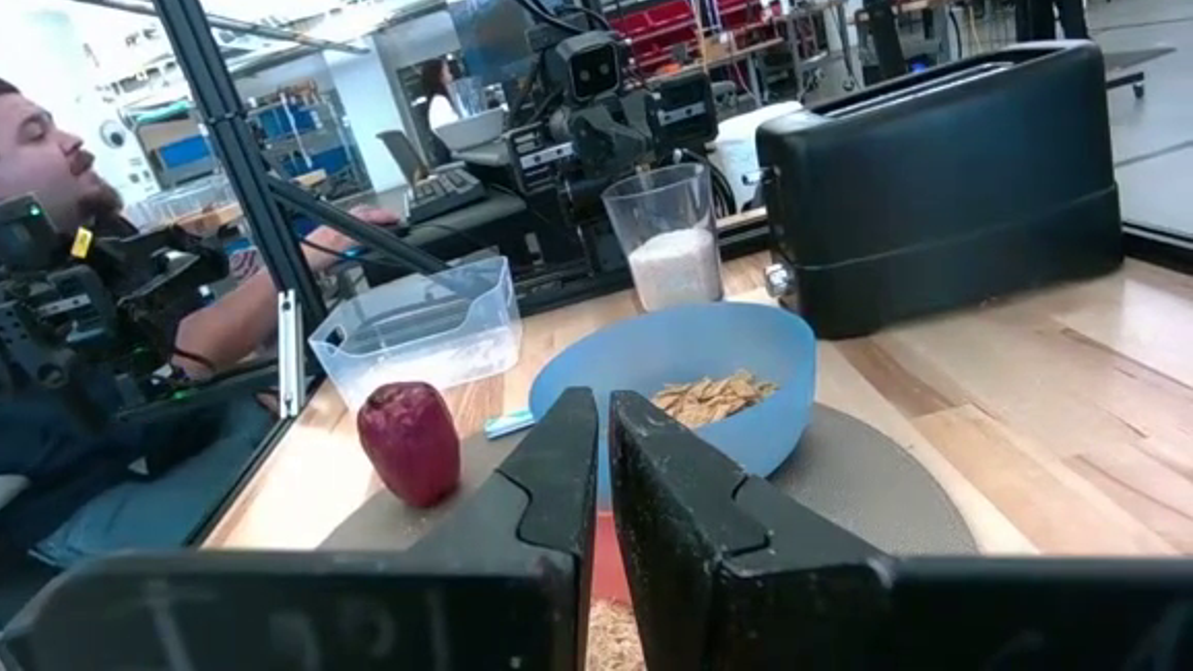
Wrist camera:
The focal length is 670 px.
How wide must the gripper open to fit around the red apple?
59 millimeters
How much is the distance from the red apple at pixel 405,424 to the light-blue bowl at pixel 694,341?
204 millimeters
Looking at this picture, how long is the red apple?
84 millimeters
